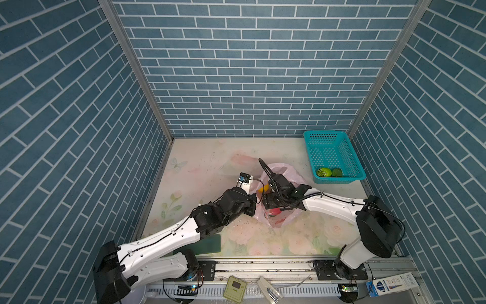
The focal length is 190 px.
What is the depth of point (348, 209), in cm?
49.6
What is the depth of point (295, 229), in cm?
86.5
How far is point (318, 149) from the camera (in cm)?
118.8
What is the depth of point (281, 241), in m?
0.829
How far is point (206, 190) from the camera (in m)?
0.993
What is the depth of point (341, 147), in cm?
113.9
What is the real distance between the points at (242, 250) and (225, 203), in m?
0.386
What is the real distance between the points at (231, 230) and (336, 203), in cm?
51.3
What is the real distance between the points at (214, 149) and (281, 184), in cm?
61.3
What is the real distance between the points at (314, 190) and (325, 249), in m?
0.376
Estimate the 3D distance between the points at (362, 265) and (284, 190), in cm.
47.1
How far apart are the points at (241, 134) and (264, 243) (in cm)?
70.7
